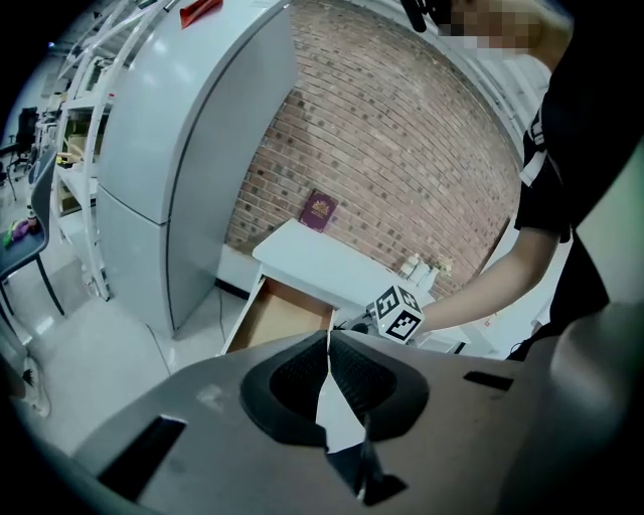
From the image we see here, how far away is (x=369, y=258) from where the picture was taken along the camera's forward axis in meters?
1.044

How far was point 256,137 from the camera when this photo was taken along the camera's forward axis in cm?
59.2

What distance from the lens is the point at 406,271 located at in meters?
1.017

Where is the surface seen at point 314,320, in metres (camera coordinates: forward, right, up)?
(0.594, -0.046, -0.259)

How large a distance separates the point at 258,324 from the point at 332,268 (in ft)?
1.120

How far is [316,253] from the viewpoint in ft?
2.000

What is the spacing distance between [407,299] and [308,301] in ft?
1.343

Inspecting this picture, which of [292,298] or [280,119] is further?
[280,119]

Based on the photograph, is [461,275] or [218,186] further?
[461,275]

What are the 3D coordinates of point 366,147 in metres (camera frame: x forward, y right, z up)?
(0.760, 0.239, 0.643)

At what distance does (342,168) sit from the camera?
31.65 inches

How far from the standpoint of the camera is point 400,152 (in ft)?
2.555

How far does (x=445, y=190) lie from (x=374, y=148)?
615 millimetres

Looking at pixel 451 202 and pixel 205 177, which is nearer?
pixel 205 177

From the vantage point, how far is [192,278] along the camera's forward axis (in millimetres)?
630

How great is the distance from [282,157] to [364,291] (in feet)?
2.701

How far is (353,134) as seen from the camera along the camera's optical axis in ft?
2.380
